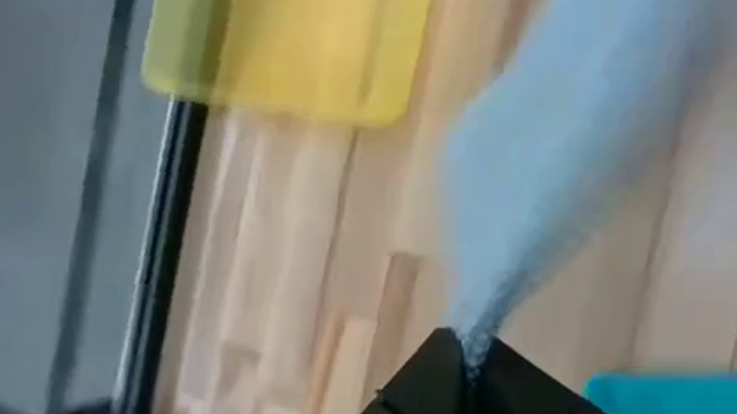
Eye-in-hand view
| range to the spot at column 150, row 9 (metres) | 1.712 |
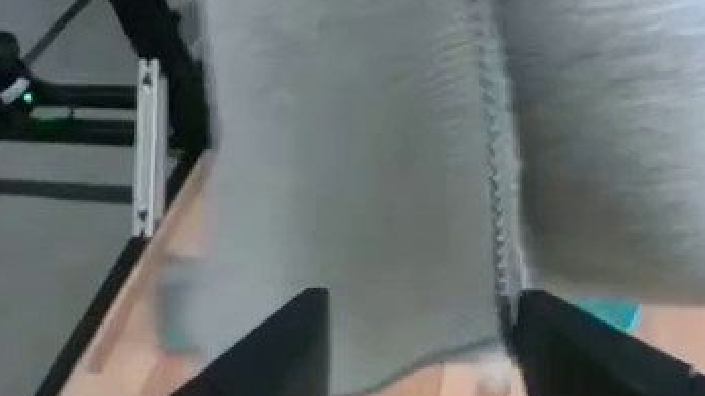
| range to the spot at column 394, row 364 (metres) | 0.135 |
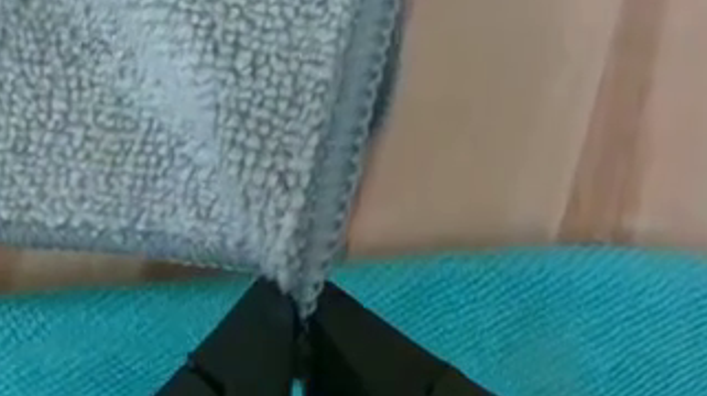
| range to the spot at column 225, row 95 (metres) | 0.125 |
